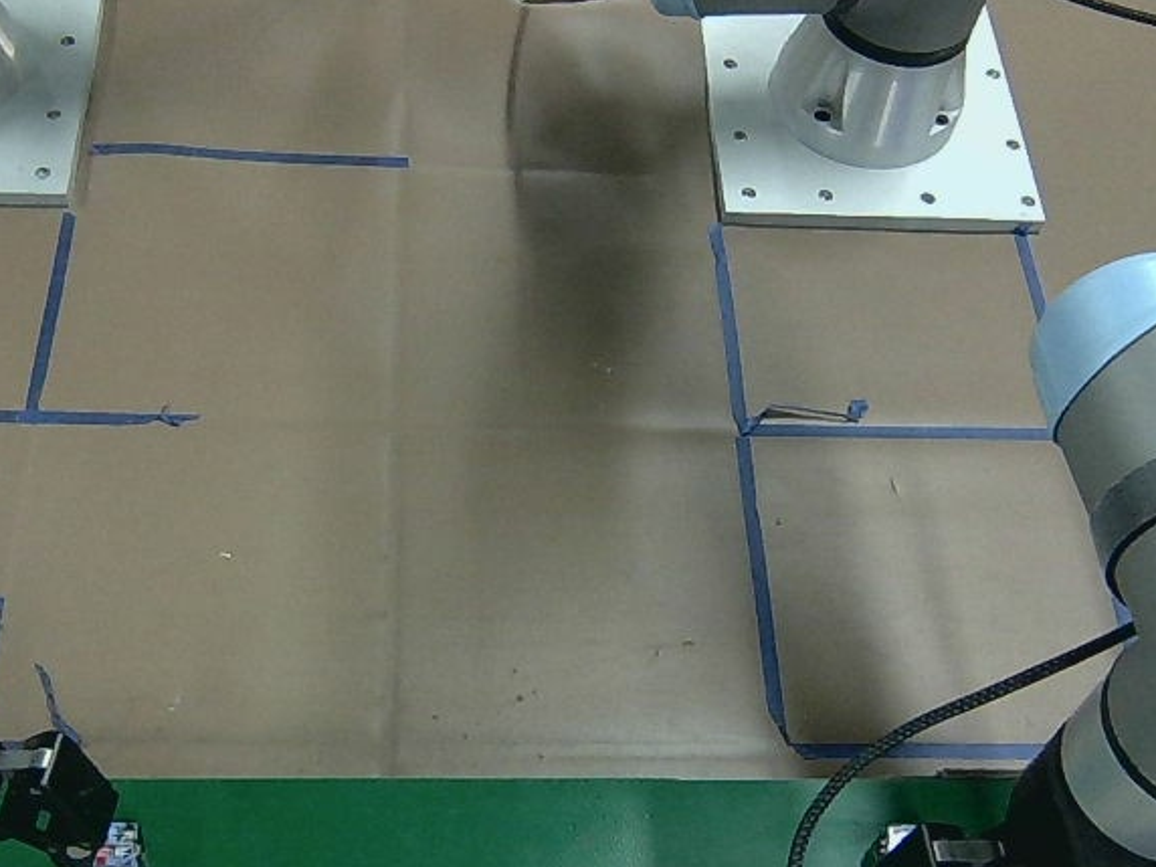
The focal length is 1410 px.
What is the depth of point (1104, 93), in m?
1.170
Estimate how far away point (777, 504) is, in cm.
96.0
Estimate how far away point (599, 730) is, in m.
0.867
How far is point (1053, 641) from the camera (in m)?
0.906
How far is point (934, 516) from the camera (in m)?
0.960
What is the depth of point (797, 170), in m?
1.088
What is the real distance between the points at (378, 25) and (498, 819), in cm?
70.5
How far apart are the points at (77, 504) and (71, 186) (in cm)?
27.3
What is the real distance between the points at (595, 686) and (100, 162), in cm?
56.5
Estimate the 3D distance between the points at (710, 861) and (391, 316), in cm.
46.6
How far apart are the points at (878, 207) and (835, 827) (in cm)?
52.7
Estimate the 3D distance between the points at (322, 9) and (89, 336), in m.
0.376
